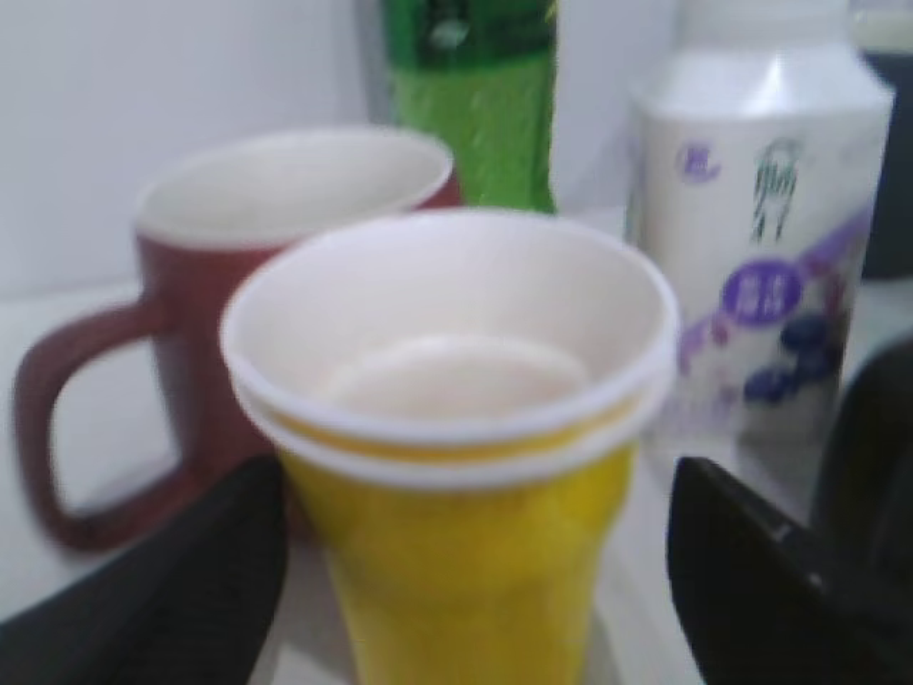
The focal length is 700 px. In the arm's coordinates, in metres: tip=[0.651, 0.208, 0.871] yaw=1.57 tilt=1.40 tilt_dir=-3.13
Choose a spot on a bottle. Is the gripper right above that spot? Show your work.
Bottle: pixel (765, 114)
Going straight down, the gripper lands at: (479, 678)
Error right in the image: about 0.069 m
Error up in the image: about 0.073 m
Image right, in the arm's axes = (cos(yaw), sin(yaw)) = (cos(1.57), sin(1.57)) = (0.001, 1.000)
Image up, in the arm's axes = (-sin(yaw), cos(yaw)) = (-1.000, 0.001)
Move = error right * image right + error up * image up = 0.069 * (0.001, 1.000) + 0.073 * (-1.000, 0.001) = (-0.073, 0.069) m
New position = tip + move = (0.651, 0.208) + (-0.073, 0.069) = (0.578, 0.277) m
Distance to move = sqrt((-0.073)^2 + 0.069^2) = 0.100 m
Lined up (within 0.02 m)? 0.100 >= 0.02, so no
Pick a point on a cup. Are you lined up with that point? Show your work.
Cup: pixel (246, 200)
Going straight down, the gripper lands at: (479, 678)
Error right in the image: about -0.061 m
Error up in the image: about 0.098 m
Image right, in the arm's axes = (cos(yaw), sin(yaw)) = (cos(1.57), sin(1.57)) = (0.001, 1.000)
Image up, in the arm's axes = (-sin(yaw), cos(yaw)) = (-1.000, 0.001)
Move = error right * image right + error up * image up = -0.061 * (0.001, 1.000) + 0.098 * (-1.000, 0.001) = (-0.098, -0.061) m
New position = tip + move = (0.651, 0.208) + (-0.098, -0.061) = (0.553, 0.147) m
Distance to move = sqrt((-0.098)^2 + (-0.061)^2) = 0.115 m
Lined up (within 0.02 m)? 0.115 >= 0.02, so no
